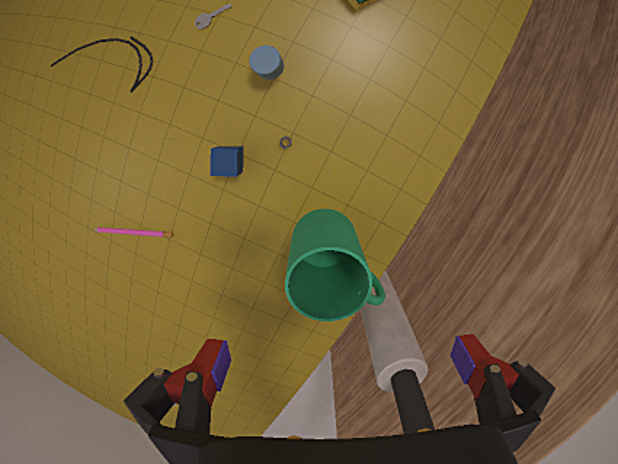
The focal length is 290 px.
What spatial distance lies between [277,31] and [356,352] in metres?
1.010

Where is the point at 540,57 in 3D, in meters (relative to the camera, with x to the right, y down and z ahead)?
(0.707, -0.559, 0.589)

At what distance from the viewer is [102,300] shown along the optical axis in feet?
1.317

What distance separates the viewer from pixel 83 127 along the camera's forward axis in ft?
0.984

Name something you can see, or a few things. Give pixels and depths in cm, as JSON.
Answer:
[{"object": "mug", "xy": [329, 272], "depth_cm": 35.3}, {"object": "pen", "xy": [134, 232], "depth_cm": 34.9}, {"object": "cube", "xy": [227, 160], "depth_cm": 29.4}, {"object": "cylinder", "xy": [266, 61], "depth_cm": 24.8}, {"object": "key", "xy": [208, 18], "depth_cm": 25.7}]

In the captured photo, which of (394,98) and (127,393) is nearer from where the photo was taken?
(394,98)

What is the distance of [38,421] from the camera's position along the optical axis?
379 mm

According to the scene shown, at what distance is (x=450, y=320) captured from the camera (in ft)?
2.067

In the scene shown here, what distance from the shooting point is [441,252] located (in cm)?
79.4

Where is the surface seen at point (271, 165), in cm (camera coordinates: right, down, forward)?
(-4.3, -7.6, 32.5)

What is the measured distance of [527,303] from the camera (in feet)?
1.426

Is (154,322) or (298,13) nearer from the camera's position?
(298,13)

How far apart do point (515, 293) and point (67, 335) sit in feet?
3.064

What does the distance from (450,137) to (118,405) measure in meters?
0.863

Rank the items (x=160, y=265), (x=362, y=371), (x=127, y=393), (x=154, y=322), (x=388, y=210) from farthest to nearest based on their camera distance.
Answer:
(x=362, y=371) > (x=127, y=393) > (x=154, y=322) > (x=160, y=265) > (x=388, y=210)

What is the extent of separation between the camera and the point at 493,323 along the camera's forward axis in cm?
49.5

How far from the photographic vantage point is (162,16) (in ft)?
0.834

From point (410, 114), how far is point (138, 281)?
43.4cm
